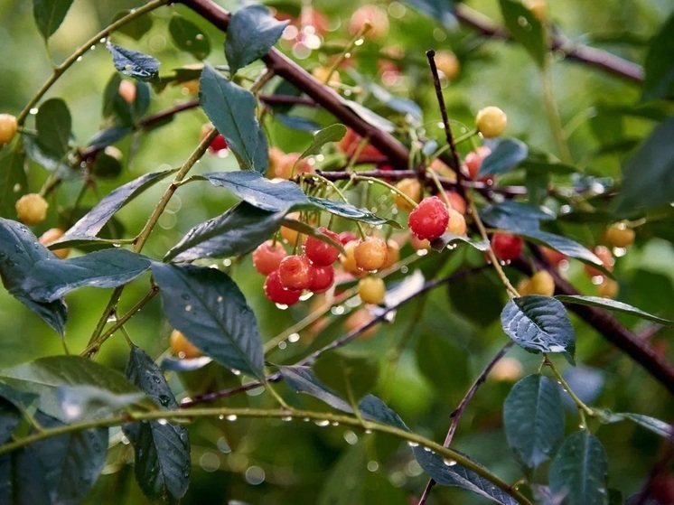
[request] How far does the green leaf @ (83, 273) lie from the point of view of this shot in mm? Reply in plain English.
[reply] The camera is 448 mm from the green leaf @ (83, 273).
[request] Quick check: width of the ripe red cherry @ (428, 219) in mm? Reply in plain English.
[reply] Around 16 mm, I'd say.
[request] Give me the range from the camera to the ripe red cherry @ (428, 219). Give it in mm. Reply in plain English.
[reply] The ripe red cherry @ (428, 219) sits about 497 mm away.
